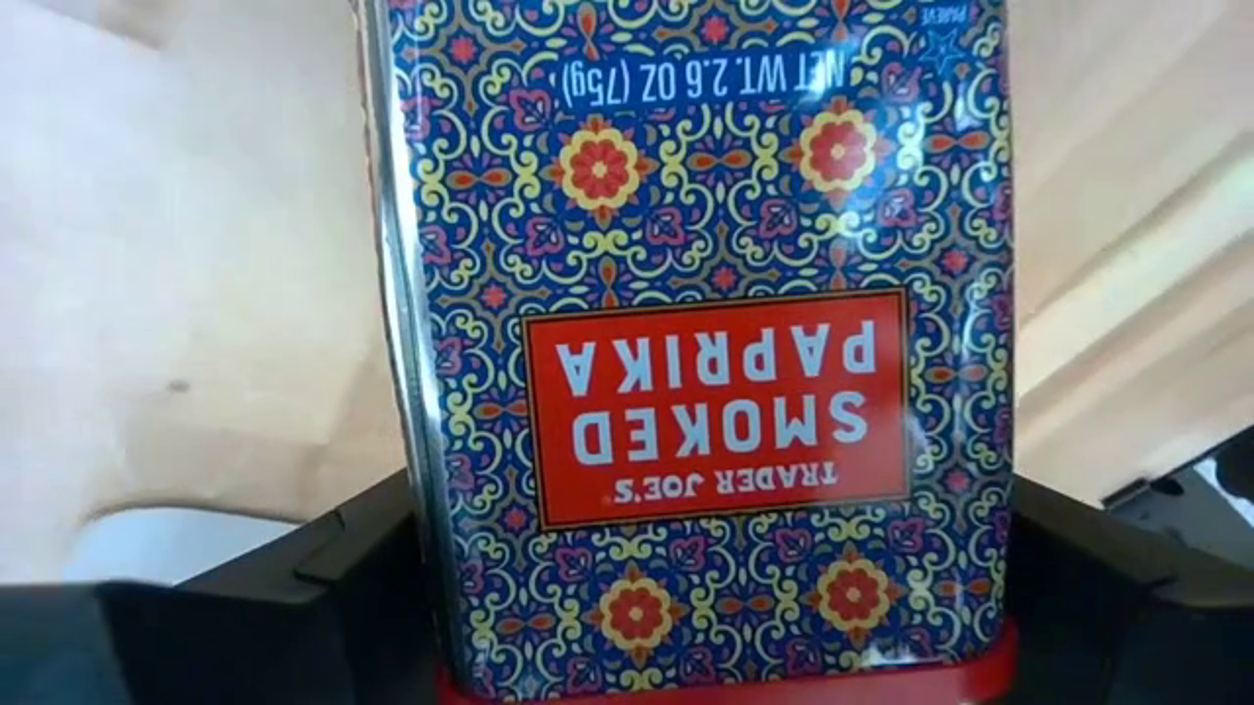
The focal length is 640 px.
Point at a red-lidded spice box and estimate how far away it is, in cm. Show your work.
Location: (716, 294)
Opposite edges: (390, 352), (1013, 352)
Size in the image = 1013 - 390 = 623 px
Physical size: about 6.6 cm
Distance from the camera = focal length * physical size / size in the image = 640 * 6.6 / 623 = 6.8 cm
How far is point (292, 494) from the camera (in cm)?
19.2
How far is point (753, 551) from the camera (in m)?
0.07
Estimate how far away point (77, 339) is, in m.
0.14
